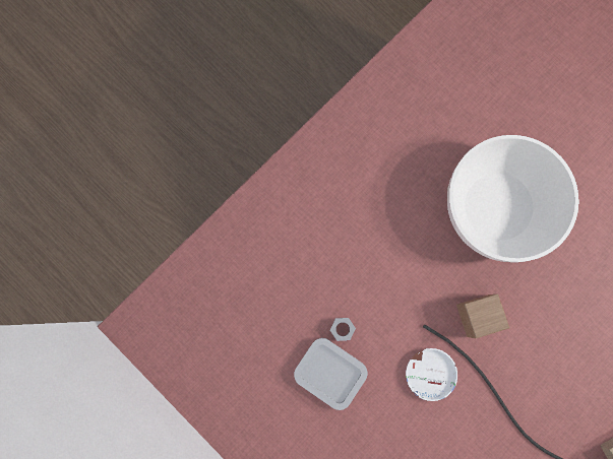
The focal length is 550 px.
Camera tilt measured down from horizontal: 81°
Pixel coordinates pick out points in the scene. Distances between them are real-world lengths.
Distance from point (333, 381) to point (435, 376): 14.8 cm
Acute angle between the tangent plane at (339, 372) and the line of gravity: 90°
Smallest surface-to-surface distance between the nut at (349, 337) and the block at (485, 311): 15.3 cm
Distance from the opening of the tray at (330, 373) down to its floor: 0.8 cm
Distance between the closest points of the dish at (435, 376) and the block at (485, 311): 3.9 cm
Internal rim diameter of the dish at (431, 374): 7.1 cm
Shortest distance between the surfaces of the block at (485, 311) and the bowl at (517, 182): 4.5 cm
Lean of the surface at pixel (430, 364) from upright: 90°
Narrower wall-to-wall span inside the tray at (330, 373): 5.7 cm
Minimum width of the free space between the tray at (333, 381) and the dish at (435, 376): 5.6 cm
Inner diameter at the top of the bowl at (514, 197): 16.8 cm
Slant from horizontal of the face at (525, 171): 43°
